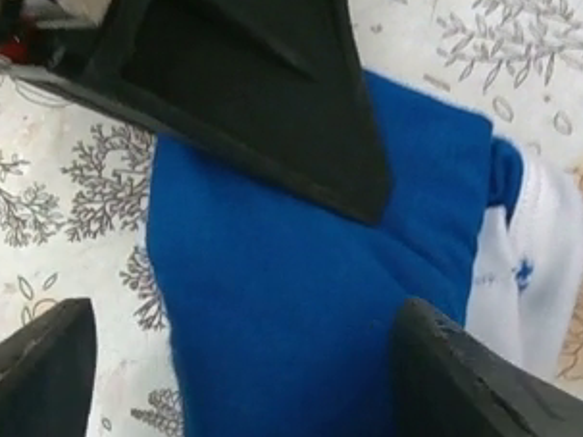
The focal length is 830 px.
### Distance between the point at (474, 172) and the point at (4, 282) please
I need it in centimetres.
12.1cm.

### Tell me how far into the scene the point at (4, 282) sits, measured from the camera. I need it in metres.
0.212m.

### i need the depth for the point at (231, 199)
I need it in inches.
6.6in.

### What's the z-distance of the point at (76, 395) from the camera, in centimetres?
13.1cm.

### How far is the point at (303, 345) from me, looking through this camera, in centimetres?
16.0cm.

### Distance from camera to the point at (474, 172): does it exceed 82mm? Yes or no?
Yes.

